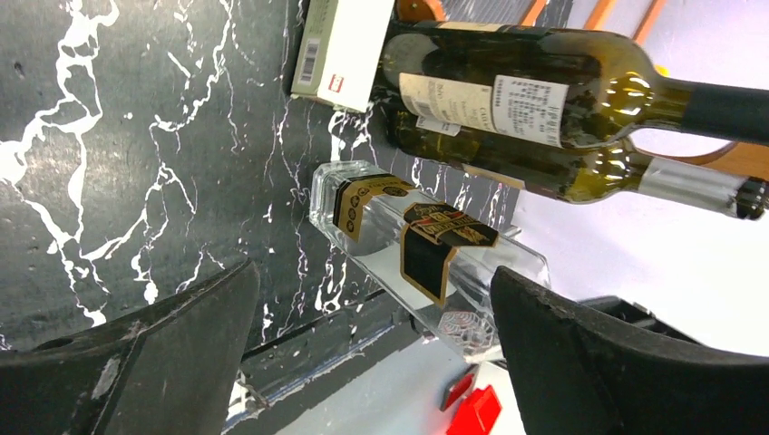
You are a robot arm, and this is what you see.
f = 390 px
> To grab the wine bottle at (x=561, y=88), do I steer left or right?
Right
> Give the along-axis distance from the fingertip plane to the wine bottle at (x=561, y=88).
12.7 centimeters
